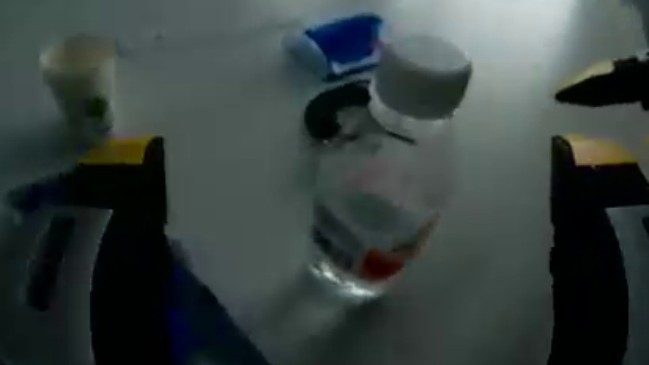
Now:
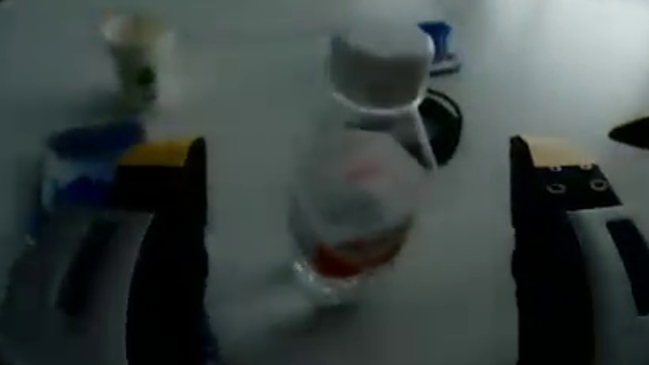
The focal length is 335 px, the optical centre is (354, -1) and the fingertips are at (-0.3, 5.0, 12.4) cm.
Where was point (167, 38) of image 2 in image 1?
[111, 61]
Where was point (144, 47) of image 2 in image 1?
[91, 76]
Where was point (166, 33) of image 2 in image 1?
[111, 57]
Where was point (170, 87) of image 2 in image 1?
[119, 111]
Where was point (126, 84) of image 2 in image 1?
[72, 115]
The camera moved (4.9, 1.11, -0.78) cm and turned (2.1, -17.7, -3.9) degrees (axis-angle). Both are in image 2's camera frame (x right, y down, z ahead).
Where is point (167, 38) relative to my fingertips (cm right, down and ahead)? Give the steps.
Same point in image 1: (111, 61)
Lens distortion: too large to triangulate
Estimated depth ≈ 27.3 cm
Right of the camera ≈ -17.3 cm
Down from the camera ≈ 3.6 cm
Offset = (right, down, depth) - fingertips = (-17.3, 3.6, 27.3) - (-0.3, 5.0, 12.4) = (-17.0, -1.4, 14.9) cm
If I closed now, would that point be between the fingertips? no
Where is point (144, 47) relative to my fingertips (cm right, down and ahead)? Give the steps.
Same point in image 1: (91, 76)
Lens distortion: too large to triangulate
Estimated depth ≈ 24.4 cm
Right of the camera ≈ -18.1 cm
Down from the camera ≈ 4.2 cm
Offset = (right, down, depth) - fingertips = (-18.1, 4.2, 24.4) - (-0.3, 5.0, 12.4) = (-17.8, -0.8, 12.0) cm
If I closed now, would that point be between the fingertips? no
